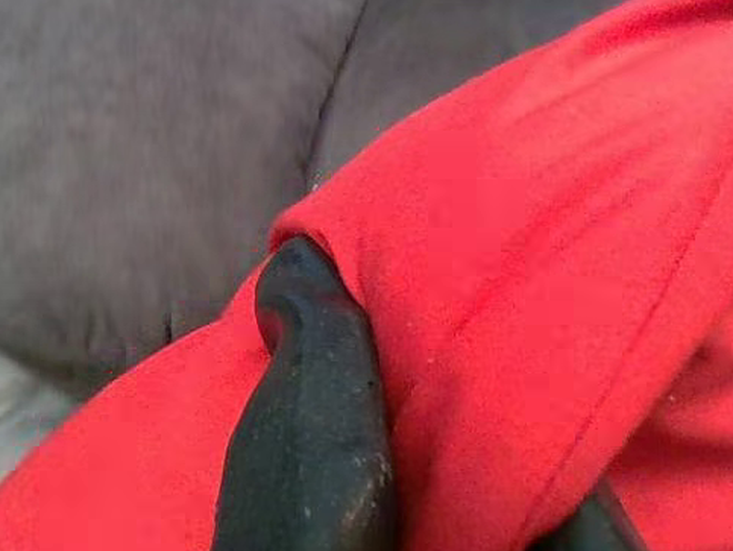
Depth comparison of point (606, 518) and point (410, 37): the farther is point (410, 37).
Comparing point (263, 283) and point (184, 211), the smaller distance from the camera belongs to point (263, 283).
Looking through the camera, point (588, 506) is about 54 mm away.
The depth of point (143, 509) is 104 mm.
Point (143, 509) and point (410, 37) are 440 mm apart.
